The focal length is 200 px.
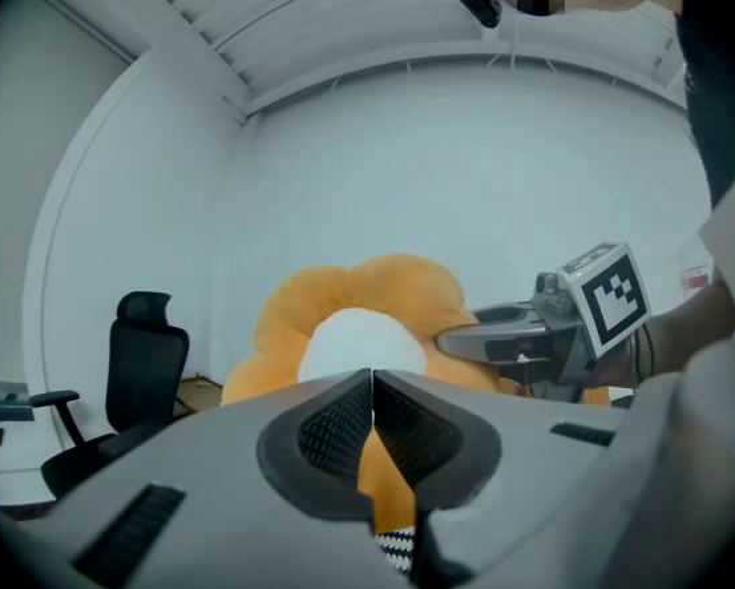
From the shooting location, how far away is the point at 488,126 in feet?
2.350

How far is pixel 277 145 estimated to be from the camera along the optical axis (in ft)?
3.610

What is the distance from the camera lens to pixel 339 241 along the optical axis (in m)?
0.879

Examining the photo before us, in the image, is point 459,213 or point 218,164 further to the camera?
point 218,164

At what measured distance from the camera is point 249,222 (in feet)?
3.495

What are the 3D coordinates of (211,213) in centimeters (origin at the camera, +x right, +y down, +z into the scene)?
(-102.3, -50.9, 105.8)

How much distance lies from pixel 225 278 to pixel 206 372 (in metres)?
0.583

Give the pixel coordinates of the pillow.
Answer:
(366, 323)

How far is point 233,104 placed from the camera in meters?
1.008

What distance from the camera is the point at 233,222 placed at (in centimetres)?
110.8

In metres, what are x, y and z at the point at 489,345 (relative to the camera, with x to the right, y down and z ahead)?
(0.097, 0.042, 0.147)

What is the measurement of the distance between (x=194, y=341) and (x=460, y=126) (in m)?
1.877

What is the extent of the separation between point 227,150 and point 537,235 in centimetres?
196.2

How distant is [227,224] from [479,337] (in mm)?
1454

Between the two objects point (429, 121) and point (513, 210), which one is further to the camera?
point (429, 121)

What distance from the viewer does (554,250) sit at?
0.607m

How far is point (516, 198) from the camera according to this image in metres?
0.668
